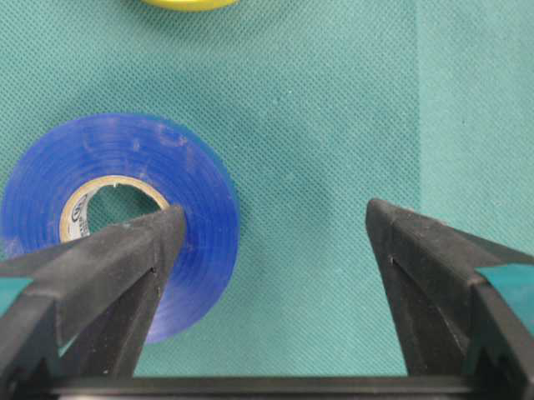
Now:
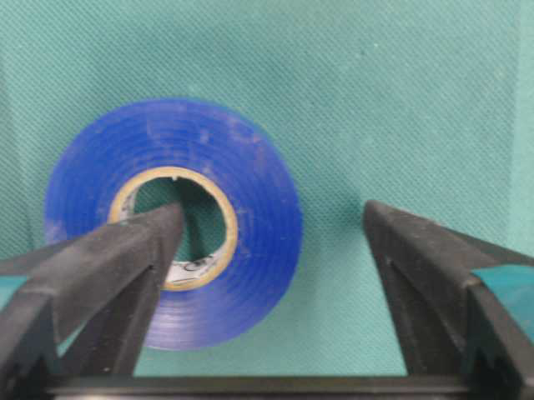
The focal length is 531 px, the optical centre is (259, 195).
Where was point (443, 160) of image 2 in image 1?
[357, 192]
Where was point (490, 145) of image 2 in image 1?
[399, 177]
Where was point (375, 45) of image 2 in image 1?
[289, 92]
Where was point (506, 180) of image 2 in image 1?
[416, 208]
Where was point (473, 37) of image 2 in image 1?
[377, 81]
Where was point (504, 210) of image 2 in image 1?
hidden
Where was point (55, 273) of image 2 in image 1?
on the gripper
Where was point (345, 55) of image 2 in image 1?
[263, 102]
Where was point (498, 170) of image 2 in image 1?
[408, 199]
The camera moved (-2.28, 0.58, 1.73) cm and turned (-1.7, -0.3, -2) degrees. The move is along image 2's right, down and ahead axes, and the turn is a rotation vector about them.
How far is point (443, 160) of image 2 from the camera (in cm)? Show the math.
In image 1: (357, 192)
Lens distortion: small
Corrected for the turn = (357, 192) rotated by (1.7, 0.3, 2) degrees = (360, 180)
Shift in x = 360 − 443 = -83 px
Pixels from centre = 360 − 259 = 101 px
Depth = (focal length × move right − pixels from centre × move ahead) ÷ shift = (531 × (-2.28) − 101 × 1.73) ÷ (-83) = (-1210.68 − 174.73) ÷ (-83) = -1385.41 ÷ (-83) = 16.7 cm
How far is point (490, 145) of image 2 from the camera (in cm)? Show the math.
In image 1: (399, 177)
Lens distortion: small
Corrected for the turn = (399, 177) rotated by (1.7, 0.3, 2) degrees = (403, 166)
Shift in x = 403 − 490 = -87 px
Pixels from centre = 403 − 259 = 144 px
Depth = (focal length × move right − pixels from centre × move ahead) ÷ shift = (531 × (-2.28) − 144 × 1.73) ÷ (-87) = (-1210.68 − 249.12) ÷ (-87) = -1459.8 ÷ (-87) = 16.8 cm
